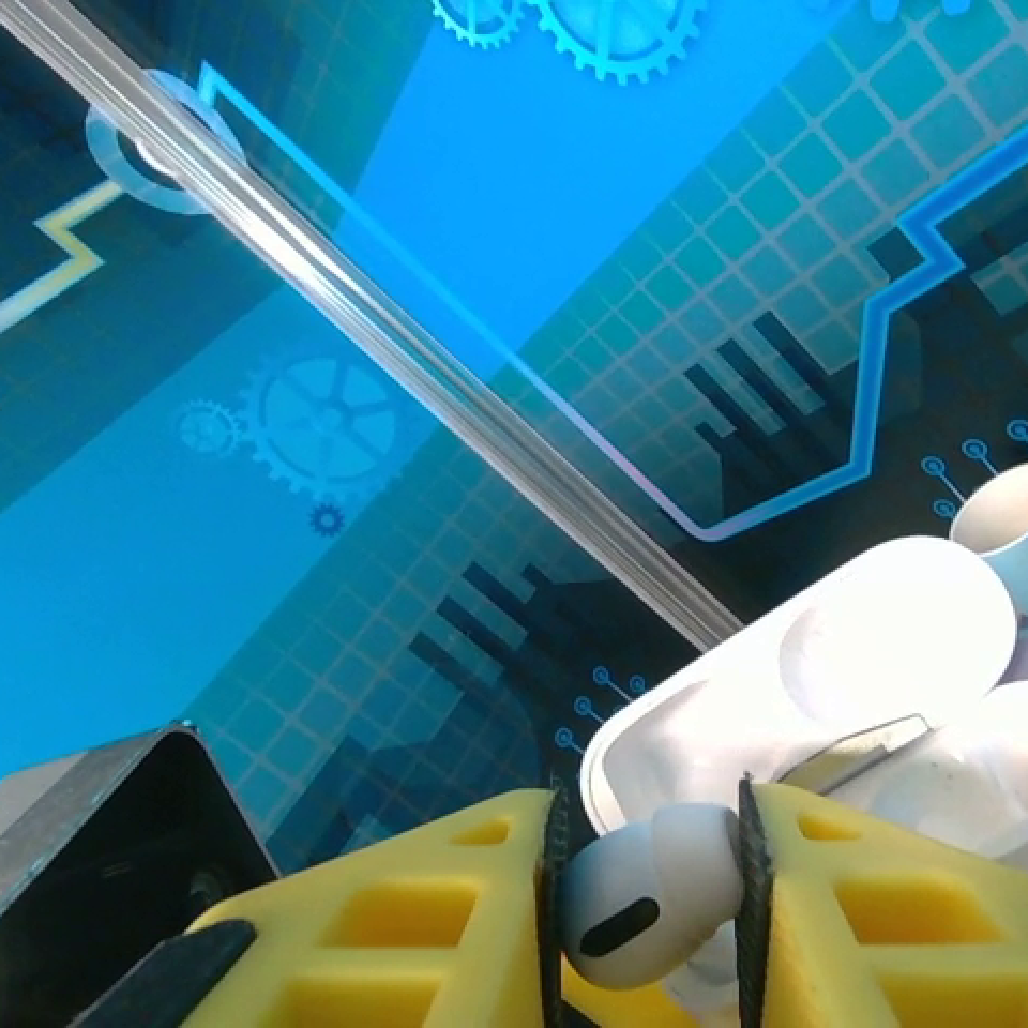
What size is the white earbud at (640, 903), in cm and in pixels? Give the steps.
Physical size ≈ 1.8 cm
Edge pixels: (564, 941), (735, 856)
Size in pixels = √((735 - 564)² + (941 - 856)²) = 191 px
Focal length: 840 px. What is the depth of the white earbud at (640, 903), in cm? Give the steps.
Depth = focal length · physical size / size in pixels = 840 · 1.8 / 191 = 7.9 cm
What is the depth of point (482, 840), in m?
0.08
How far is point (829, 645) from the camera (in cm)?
10.5
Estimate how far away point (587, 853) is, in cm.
8.3
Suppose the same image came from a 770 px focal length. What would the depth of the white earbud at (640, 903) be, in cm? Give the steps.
Depth = focal length · physical size / size in pixels = 770 · 1.8 / 191 = 7.3 cm
